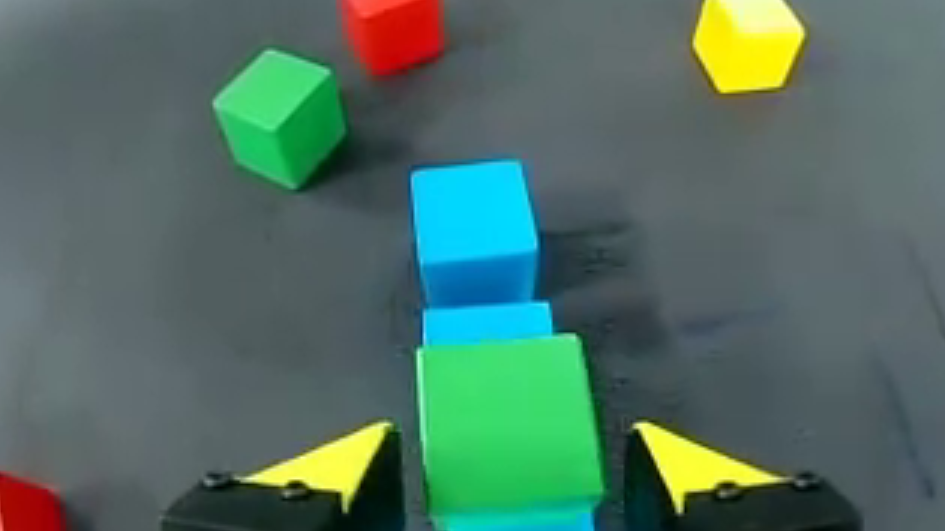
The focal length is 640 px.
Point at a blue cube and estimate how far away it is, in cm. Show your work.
Pixel: (472, 211)
Edge pixels: (415, 242), (534, 228)
Size in pixels = √((534 − 415)² + (242 − 228)²) = 120 px
True size ≈ 3.0 cm
Depth = focal length × true size ÷ size in pixels = 640 × 3.0 ÷ 120 = 16.0 cm
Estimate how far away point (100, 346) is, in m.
0.162
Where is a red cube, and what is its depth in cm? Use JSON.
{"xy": [391, 1], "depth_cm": 21.5}
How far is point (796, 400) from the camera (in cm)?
16.5
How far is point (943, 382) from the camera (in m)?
0.168
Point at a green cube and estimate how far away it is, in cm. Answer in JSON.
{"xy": [280, 112], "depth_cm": 18.1}
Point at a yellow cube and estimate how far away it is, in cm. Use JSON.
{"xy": [745, 43], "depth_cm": 22.0}
